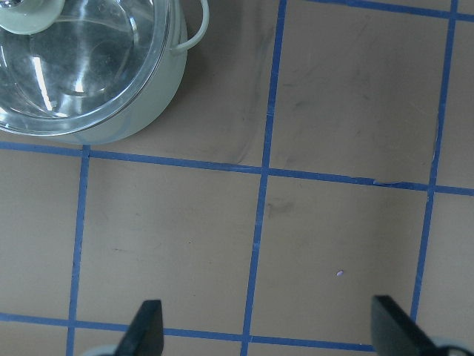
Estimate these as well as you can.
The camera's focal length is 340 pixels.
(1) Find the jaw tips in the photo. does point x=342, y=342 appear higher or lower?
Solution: In the photo, point x=342, y=342 appears lower than the jaw tips.
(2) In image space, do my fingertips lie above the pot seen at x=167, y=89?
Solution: No.
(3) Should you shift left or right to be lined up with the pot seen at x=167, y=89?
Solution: Going by the photo, left.
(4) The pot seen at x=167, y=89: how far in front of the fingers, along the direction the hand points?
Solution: Roughly 23.9 cm.
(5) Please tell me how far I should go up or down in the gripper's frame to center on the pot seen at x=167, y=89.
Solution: Shift 13.7 cm up.
